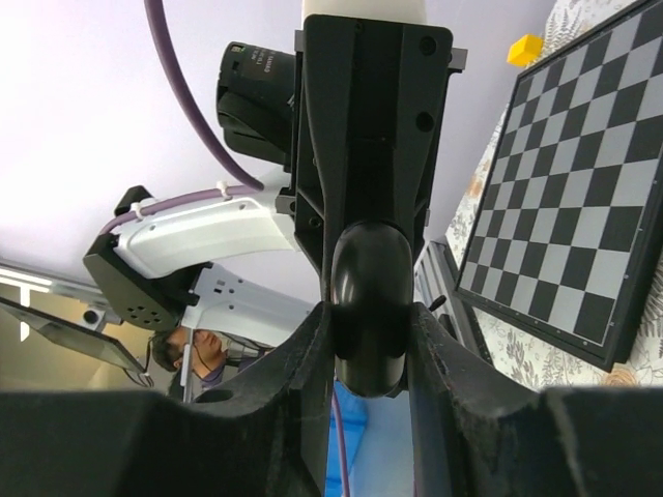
Estimate how far from the lens the surface at [536, 211] is.
[A] 17.7 inches [B] 106.1 inches [C] 32.1 inches [D] 58.4 inches
[A]
Estimate how far from the lens the surface at [358, 20] is.
[A] 5.1 inches [B] 7.5 inches
[B]
Estimate how far from the lens the surface at [269, 184] is.
[A] 9.1 inches [B] 36.3 inches [C] 22.9 inches [D] 14.5 inches
[D]
